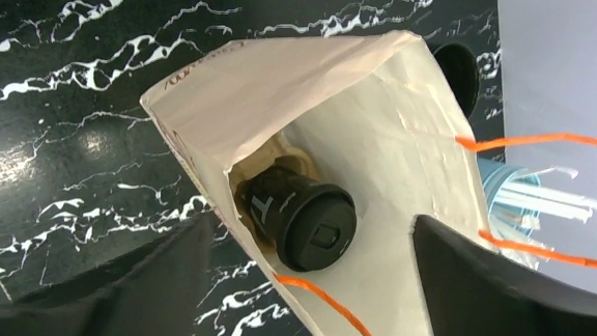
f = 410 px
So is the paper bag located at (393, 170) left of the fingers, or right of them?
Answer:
right
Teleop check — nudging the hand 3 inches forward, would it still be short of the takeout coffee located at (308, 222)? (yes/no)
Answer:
yes
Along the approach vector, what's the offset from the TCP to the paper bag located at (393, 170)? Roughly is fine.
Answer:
about 12 centimeters
